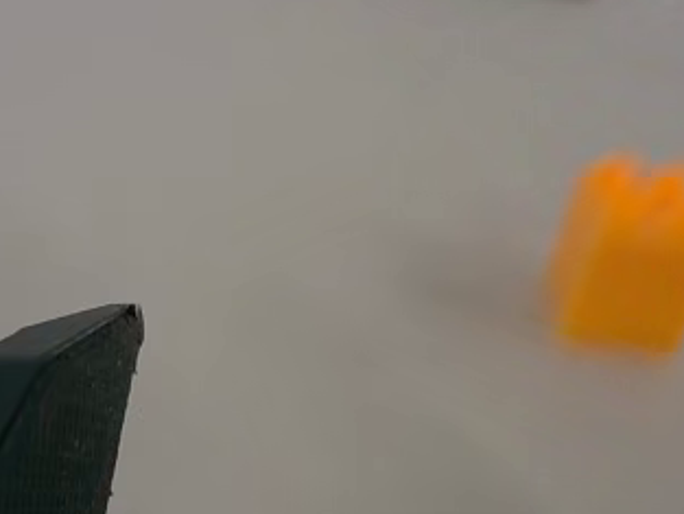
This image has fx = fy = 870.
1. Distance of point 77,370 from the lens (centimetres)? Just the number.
8.3
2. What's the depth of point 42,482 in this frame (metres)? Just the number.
0.072
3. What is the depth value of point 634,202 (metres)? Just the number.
0.218
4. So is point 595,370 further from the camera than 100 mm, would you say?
yes
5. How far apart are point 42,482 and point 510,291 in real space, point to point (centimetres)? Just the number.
18.2
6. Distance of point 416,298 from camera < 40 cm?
yes
